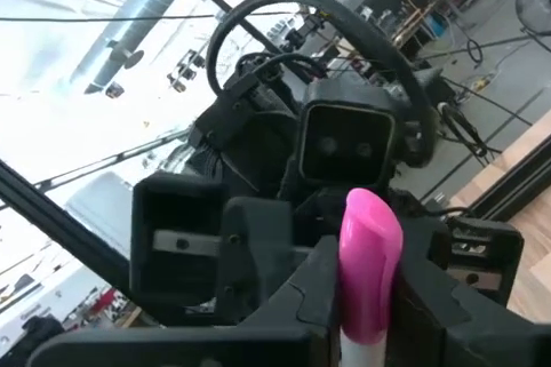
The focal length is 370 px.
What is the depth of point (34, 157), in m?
3.518
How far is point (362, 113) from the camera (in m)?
0.179
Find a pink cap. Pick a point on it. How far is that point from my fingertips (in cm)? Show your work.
Where the fingertips would meet: pixel (360, 248), depth ≈ 10.9 cm
Pink cap: pixel (370, 244), depth ≈ 7.8 cm
Forward = object depth − fingertip depth = 7.8 − 10.9 = -3.1 cm
Right of the fingertips ≈ -0.1 cm
Down from the fingertips ≈ -0.6 cm
Distance = √(forward² + right² + down²) = √((-3.1)² + (-0.1)² + (-0.6)²) = 3.2 cm
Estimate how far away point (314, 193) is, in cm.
19.1
